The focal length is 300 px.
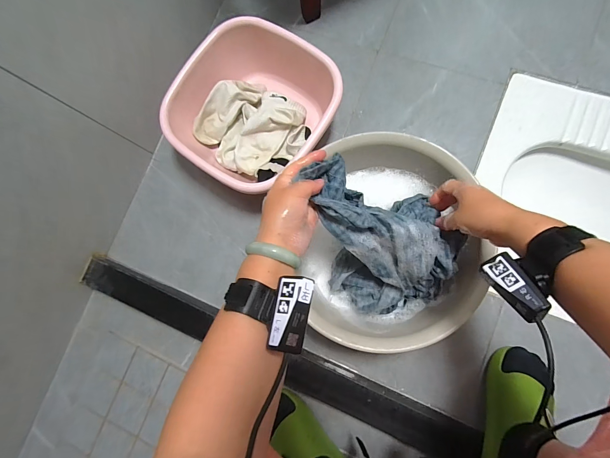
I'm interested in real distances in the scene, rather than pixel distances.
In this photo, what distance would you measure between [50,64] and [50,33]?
0.04m

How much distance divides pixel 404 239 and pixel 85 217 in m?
0.60

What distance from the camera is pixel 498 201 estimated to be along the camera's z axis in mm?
349

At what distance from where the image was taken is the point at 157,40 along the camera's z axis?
0.63 m

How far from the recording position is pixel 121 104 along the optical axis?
0.61 meters

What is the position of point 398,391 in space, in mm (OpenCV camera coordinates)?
(172, 296, 547)

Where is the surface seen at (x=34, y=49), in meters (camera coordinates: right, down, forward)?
(-0.387, -0.258, 0.448)

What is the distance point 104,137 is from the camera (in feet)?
1.95

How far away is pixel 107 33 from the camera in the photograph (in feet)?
1.79

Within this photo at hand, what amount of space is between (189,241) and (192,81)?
1.072ft

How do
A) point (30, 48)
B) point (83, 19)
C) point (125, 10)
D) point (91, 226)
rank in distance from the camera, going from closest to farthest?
point (30, 48)
point (83, 19)
point (125, 10)
point (91, 226)

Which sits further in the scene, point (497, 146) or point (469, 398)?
point (497, 146)

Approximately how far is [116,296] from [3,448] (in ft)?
1.18

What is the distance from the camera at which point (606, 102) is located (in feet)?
1.87

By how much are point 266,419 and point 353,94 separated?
2.018ft

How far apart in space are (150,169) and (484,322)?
762 mm

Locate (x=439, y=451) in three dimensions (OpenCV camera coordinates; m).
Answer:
(0.228, 0.376, 0.506)

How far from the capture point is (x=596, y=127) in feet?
1.86

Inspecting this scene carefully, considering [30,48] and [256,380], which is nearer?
[256,380]

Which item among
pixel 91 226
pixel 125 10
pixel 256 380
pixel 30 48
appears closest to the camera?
pixel 256 380

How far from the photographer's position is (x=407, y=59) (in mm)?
646

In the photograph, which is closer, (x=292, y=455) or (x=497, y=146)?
(x=292, y=455)

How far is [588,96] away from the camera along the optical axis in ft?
1.89
